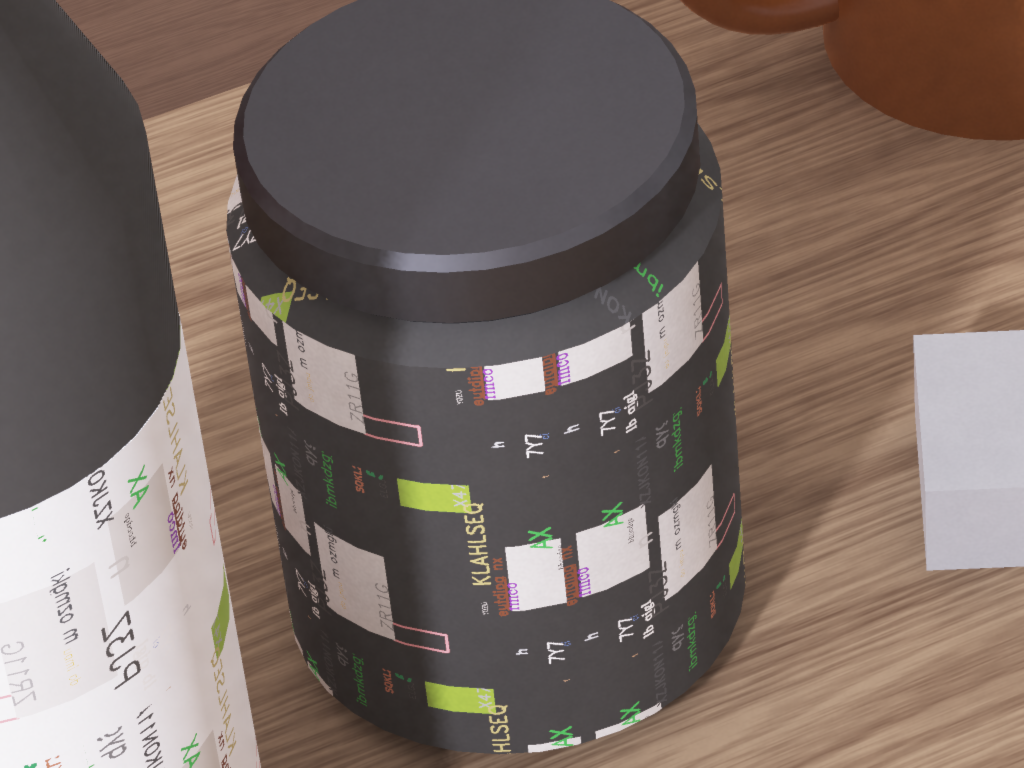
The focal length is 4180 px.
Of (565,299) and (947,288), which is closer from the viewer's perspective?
(565,299)

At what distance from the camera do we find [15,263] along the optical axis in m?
0.57

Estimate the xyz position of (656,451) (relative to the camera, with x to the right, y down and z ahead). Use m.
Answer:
(0.025, 0.012, 0.715)

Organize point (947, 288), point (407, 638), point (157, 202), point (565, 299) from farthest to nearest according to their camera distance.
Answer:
point (947, 288)
point (407, 638)
point (565, 299)
point (157, 202)

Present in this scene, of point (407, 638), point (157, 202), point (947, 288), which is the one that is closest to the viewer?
point (157, 202)

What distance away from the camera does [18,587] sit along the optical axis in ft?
1.99

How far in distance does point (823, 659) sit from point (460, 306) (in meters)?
0.13

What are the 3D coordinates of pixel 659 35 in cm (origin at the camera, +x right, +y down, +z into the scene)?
(2.5, -6.0, 71.6)

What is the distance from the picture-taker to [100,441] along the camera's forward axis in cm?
60.1

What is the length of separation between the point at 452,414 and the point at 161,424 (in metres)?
0.09

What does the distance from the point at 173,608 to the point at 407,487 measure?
0.08 meters

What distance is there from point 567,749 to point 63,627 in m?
0.17

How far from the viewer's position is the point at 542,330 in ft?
2.26

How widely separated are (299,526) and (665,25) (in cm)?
21.5

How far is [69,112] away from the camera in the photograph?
1.906 ft

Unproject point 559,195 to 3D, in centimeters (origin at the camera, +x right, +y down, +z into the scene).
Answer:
(0.8, -3.1, 68.6)

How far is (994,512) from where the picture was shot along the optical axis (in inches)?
30.46

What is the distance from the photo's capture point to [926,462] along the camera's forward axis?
776 millimetres

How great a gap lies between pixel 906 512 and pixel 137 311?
0.24 metres

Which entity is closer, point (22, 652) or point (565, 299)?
point (22, 652)

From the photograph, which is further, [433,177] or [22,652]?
[433,177]

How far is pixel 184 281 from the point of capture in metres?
0.86

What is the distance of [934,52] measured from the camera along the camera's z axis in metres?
0.86
